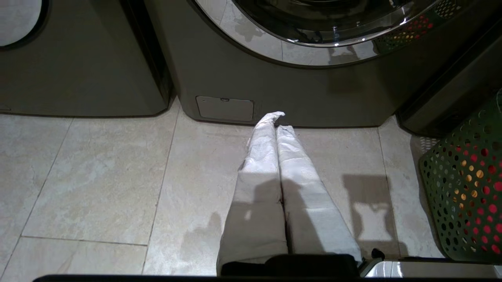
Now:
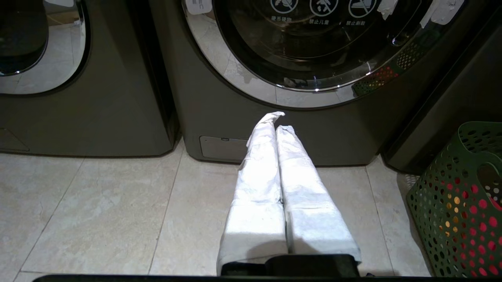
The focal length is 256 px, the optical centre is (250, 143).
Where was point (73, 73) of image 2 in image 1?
[37, 20]
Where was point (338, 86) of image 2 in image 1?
[362, 39]
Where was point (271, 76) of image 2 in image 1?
[278, 27]
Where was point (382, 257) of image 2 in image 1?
[387, 224]
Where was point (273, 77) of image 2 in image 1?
[280, 28]
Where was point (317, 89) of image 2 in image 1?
[335, 44]
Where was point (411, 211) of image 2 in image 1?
[423, 177]
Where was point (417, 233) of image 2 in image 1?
[426, 200]
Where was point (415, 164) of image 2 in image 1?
[434, 126]
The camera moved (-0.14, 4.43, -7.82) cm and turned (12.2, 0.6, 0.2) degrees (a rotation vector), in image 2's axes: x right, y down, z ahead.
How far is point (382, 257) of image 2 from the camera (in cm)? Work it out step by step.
Match in image 1: (387, 224)
Lens distortion: small
Corrected for the turn = (387, 224) rotated by (-12.2, -0.6, -0.2) degrees = (397, 288)
Shift in y = 288 - 257 = 31 px
Pixels from centre = 288 - 143 = 145 px
Depth = (focal length * move down - pixels from centre * move ahead) / shift = (256 * 4.43 - 145 * (-7.82)) / 31 = (1134.08 - (-1133.9)) / 31 = 2267.98 / 31 = 73.2 cm
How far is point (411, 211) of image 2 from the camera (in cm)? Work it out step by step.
Match in image 1: (423, 177)
Lens distortion: small
Corrected for the turn = (423, 177) rotated by (-12.2, -0.6, -0.2) degrees = (428, 234)
Shift in y = 234 - 211 = 23 px
Pixels from centre = 234 - 143 = 91 px
Depth = (focal length * move down - pixels from centre * move ahead) / shift = (256 * 4.43 - 91 * (-7.82)) / 23 = (1134.08 - (-711.62)) / 23 = 1845.7 / 23 = 80.2 cm
